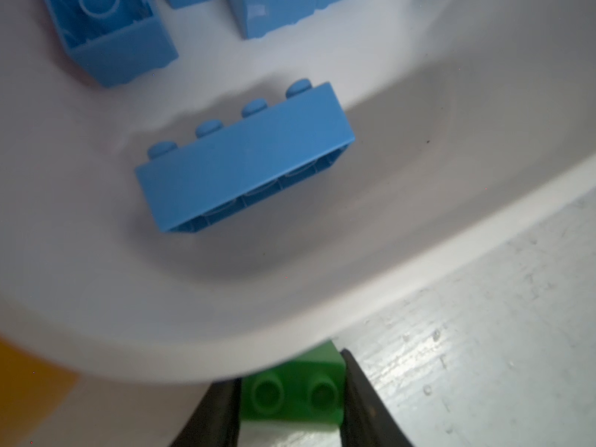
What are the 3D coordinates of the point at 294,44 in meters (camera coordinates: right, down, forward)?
(-0.002, -0.073, 0.107)

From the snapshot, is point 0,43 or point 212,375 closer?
point 212,375

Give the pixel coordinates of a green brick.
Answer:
(292,399)

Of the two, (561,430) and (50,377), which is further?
(561,430)

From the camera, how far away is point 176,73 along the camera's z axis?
101mm

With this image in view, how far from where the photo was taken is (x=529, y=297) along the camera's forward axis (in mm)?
119

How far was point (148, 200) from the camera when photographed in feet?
0.228

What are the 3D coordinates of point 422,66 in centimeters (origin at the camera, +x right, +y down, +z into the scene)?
(5.5, -6.5, 11.3)

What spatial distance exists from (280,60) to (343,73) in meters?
0.028

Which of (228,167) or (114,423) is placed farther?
(114,423)

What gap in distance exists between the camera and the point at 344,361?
0.279 ft

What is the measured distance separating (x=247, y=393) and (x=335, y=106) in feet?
0.276

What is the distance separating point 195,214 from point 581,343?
17.5cm

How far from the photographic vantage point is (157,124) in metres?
0.099

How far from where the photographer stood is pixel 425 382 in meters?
0.111

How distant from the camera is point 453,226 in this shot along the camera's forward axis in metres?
0.049

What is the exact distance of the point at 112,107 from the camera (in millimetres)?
94

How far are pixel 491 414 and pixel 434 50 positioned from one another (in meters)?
0.150
